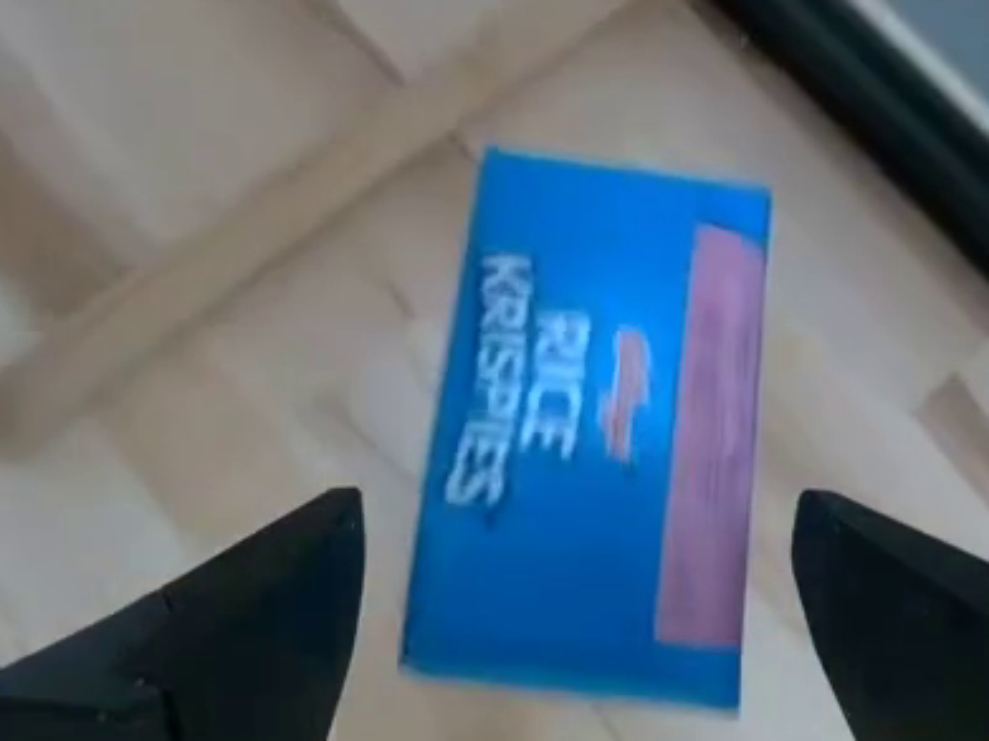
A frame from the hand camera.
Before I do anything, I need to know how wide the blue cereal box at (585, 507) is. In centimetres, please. 4.0 centimetres
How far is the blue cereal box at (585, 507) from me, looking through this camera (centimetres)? 10.0 centimetres
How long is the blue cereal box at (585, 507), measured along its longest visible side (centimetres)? 6.9 centimetres
